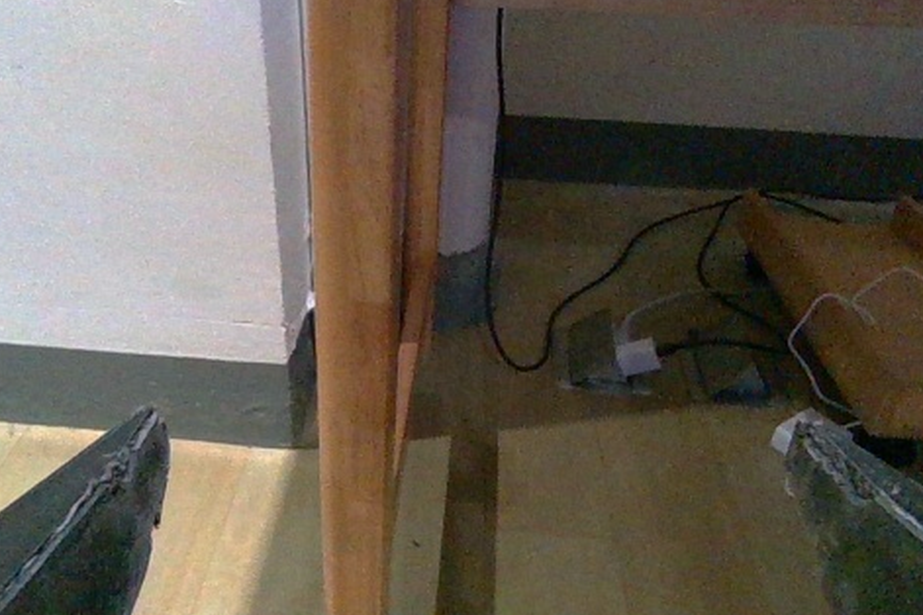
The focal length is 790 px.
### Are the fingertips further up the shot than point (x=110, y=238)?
no

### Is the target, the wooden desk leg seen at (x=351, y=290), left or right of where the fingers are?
left

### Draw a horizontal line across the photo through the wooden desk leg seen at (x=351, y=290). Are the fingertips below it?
yes

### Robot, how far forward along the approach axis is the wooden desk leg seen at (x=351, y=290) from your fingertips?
0.228 meters

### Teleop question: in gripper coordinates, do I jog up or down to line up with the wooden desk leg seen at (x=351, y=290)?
down

